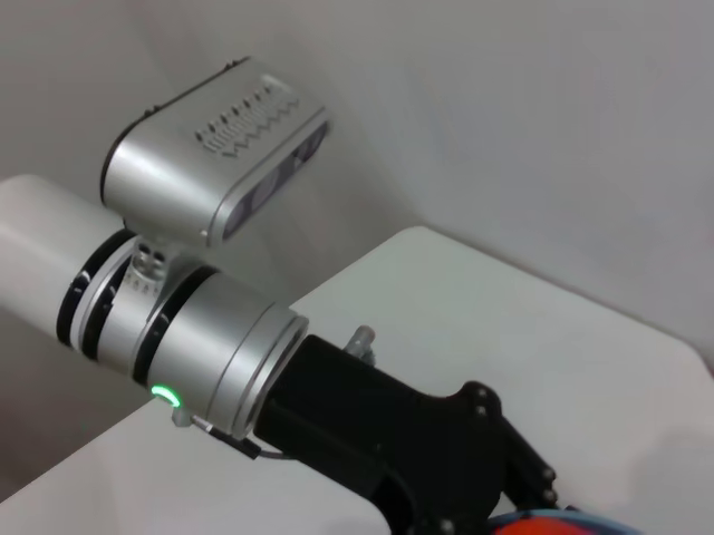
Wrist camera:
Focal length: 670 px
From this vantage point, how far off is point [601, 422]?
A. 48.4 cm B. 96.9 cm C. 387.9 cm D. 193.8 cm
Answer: A
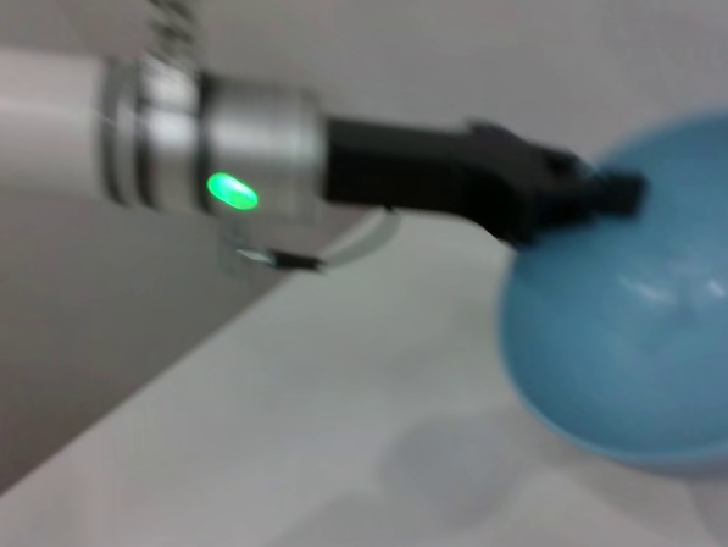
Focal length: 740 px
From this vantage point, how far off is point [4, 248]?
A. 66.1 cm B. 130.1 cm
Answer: B
